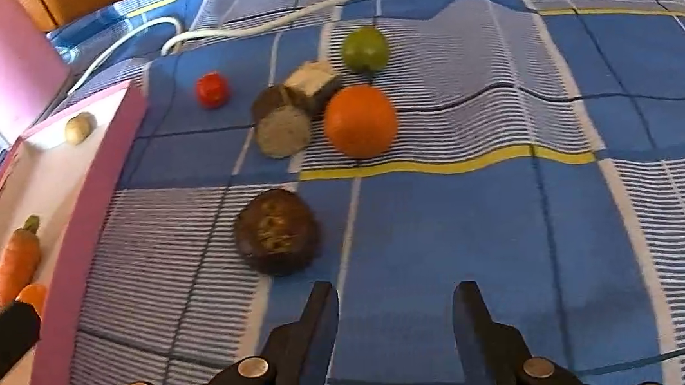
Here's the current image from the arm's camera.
(1) Is the breadth of the round green fruit at pixel <365, 49> smaller than 70mm? (Y/N)
Solution: Y
(2) What's the minimum gripper opening that fits around the round orange citrus fruit at pixel <362, 124>? A rough figure will do.
Solution: 38mm
